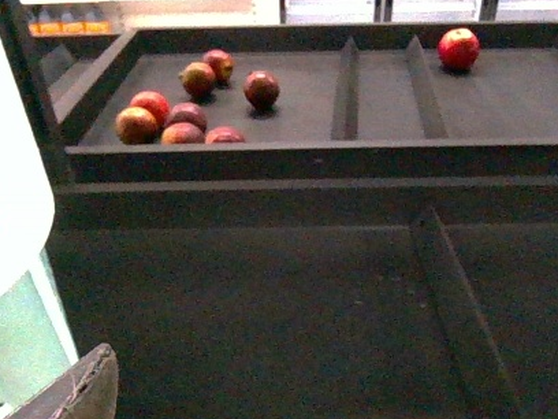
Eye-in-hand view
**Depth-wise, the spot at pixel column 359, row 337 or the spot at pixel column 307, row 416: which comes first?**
The spot at pixel column 307, row 416.

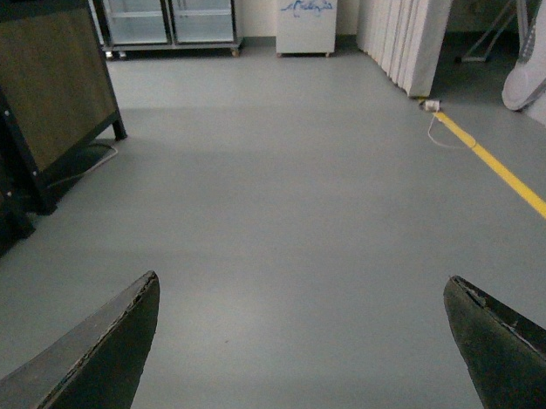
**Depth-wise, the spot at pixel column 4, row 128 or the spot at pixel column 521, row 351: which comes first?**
The spot at pixel column 521, row 351.

